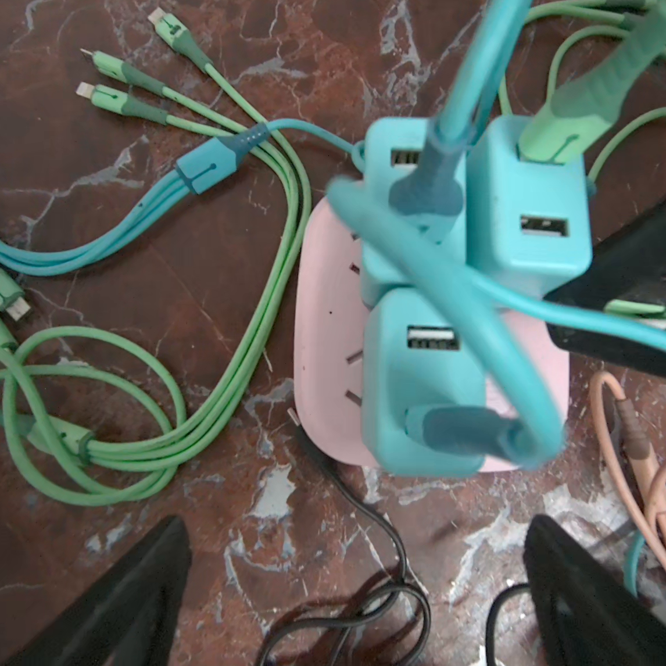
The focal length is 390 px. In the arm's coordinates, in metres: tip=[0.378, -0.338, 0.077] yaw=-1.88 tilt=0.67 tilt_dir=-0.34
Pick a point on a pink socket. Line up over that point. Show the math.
Pink socket: pixel (323, 312)
Spot straight below the gripper: (351, 488)
Offset right in the image: about -0.010 m
Offset up in the image: about 0.060 m
Image right, in the arm's axes = (cos(yaw), sin(yaw)) = (cos(-1.88), sin(-1.88)) = (-0.304, -0.953)
Image up, in the arm's axes = (-sin(yaw), cos(yaw)) = (0.953, -0.304)
Move = offset right * image right + offset up * image up = -0.010 * (-0.304, -0.953) + 0.060 * (0.953, -0.304) = (0.060, -0.009) m
Goal = tip + move = (0.378, -0.338) + (0.060, -0.009) = (0.438, -0.347) m
Length of the move = sqrt(0.060^2 + (-0.009)^2) = 0.061 m
Lined up before the move (within 0.02 m)? 0.061 >= 0.02, so no
